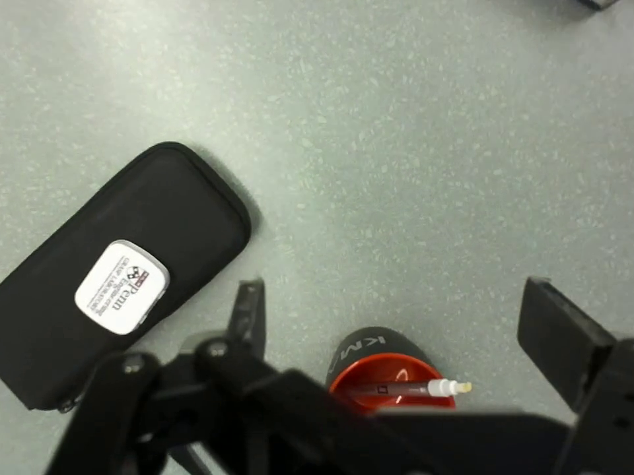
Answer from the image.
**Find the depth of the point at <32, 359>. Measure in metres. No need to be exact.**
Approx. 0.36 m.

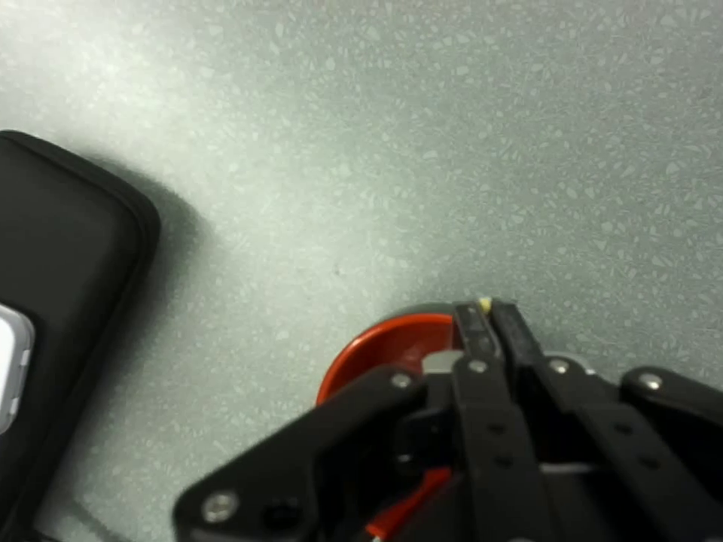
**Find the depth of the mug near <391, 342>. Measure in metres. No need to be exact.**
Approx. 0.21 m.

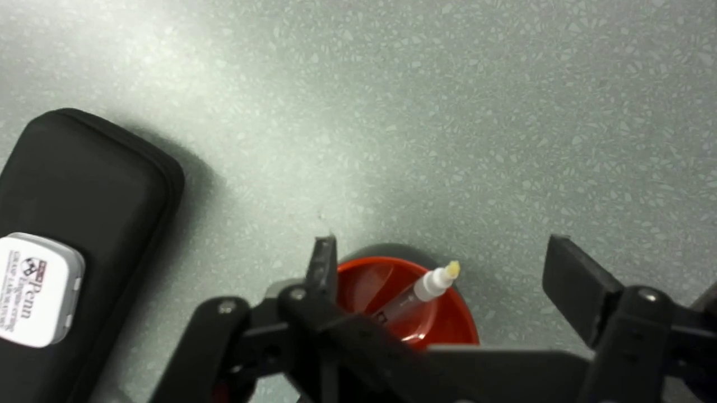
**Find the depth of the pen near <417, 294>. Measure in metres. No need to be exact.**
Approx. 0.18 m.

